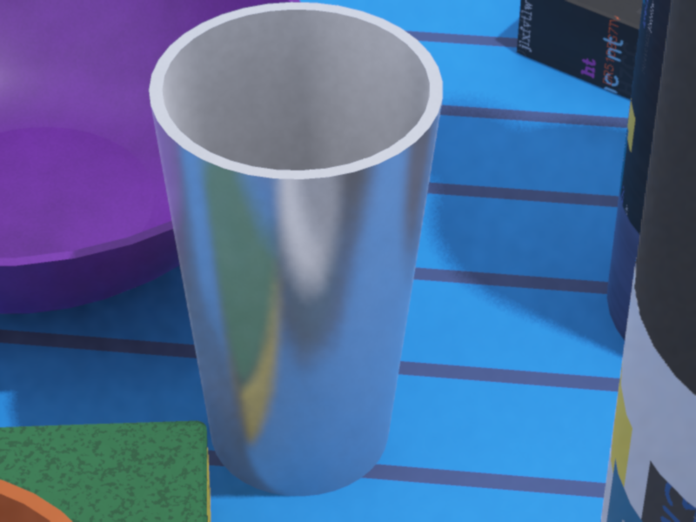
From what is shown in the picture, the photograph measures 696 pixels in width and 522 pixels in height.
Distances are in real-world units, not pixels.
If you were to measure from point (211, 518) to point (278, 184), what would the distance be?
0.12 metres

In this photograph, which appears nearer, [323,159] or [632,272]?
[323,159]

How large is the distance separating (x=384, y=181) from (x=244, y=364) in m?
0.07

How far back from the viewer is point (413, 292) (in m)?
0.60

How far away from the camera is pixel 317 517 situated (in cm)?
53.4

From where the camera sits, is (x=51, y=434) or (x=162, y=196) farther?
(x=162, y=196)

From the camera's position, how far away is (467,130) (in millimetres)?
655

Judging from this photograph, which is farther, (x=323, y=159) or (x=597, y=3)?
(x=597, y=3)

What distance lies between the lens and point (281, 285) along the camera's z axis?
18.93 inches

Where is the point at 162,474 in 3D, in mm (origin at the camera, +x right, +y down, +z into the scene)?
(-45, 52, 503)

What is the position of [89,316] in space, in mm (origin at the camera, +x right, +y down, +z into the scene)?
(-74, 16, 590)

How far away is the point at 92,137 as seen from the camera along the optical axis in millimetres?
645

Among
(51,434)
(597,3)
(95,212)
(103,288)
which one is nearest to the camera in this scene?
(51,434)

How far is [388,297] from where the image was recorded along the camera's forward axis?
19.62 inches

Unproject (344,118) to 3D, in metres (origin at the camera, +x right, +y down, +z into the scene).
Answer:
(-0.001, -0.036, 0.520)

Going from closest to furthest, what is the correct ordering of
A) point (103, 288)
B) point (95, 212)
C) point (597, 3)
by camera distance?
point (103, 288), point (95, 212), point (597, 3)

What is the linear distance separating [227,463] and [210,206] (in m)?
0.10

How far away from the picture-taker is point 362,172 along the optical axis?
45.9 cm

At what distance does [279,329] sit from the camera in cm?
49.2

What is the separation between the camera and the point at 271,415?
0.52 metres

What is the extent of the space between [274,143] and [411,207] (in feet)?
0.19

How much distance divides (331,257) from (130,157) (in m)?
0.18

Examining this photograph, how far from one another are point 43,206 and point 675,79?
324mm
